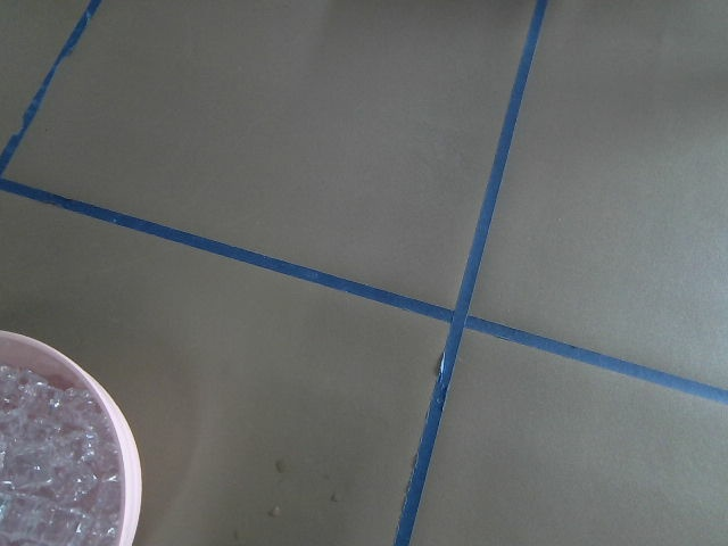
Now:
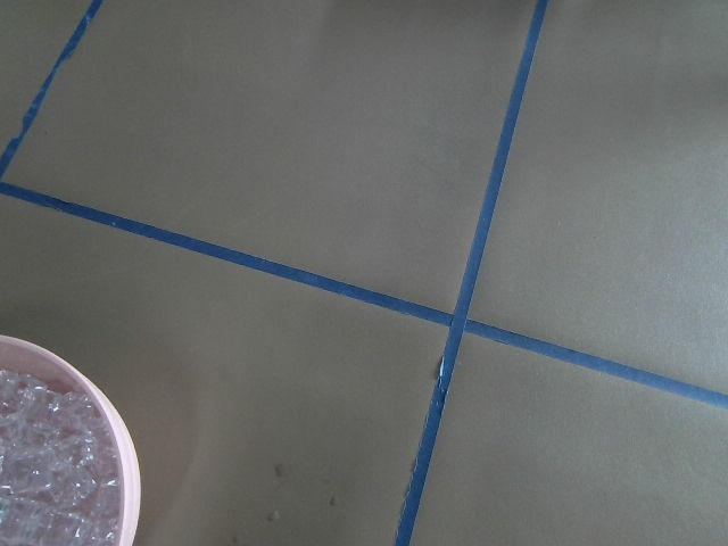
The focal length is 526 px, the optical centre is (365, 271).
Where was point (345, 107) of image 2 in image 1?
[345, 104]
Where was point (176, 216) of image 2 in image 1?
[177, 213]
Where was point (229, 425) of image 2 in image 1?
[230, 422]
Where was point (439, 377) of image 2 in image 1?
[440, 373]
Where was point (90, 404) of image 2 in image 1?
[91, 400]
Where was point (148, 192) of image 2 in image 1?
[149, 189]
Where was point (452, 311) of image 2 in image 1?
[453, 307]
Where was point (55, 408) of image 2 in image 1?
[56, 404]
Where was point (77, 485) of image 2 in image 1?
[78, 480]
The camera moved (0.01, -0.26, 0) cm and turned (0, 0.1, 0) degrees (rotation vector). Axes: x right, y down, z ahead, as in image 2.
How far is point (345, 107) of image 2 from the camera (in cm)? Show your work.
Same point in image 1: (345, 104)
Lens distortion: small
Corrected for the turn = (345, 104) rotated by (0, -0.1, 0) degrees = (344, 104)
Shift in y = 104 - 107 = -3 px, too small to triangulate
Depth: about 46.7 cm
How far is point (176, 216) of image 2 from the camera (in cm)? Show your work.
Same point in image 1: (177, 213)
Lens distortion: small
Corrected for the turn = (177, 213) rotated by (0, -0.1, 0) degrees = (176, 213)
Shift in y = 213 - 216 = -3 px, too small to triangulate
Depth: about 43.2 cm
